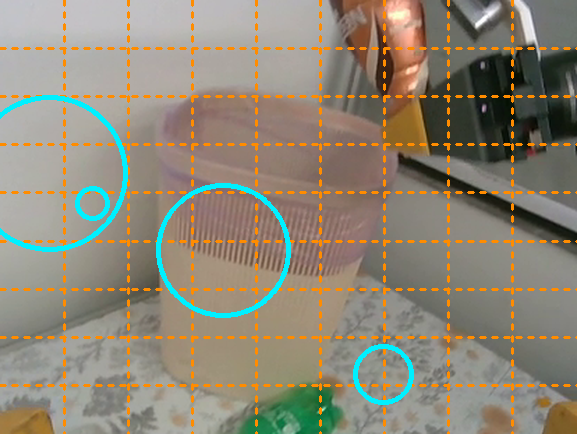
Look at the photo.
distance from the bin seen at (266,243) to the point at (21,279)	14.3 inches
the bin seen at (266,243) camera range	20.0 inches
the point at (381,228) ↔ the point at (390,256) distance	2.3 inches
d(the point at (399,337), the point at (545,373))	11.7 inches
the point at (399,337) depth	31.7 inches
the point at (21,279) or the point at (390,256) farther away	the point at (390,256)
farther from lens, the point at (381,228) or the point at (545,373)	the point at (381,228)
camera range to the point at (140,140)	28.6 inches
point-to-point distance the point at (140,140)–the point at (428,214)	20.8 inches
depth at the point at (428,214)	39.0 inches
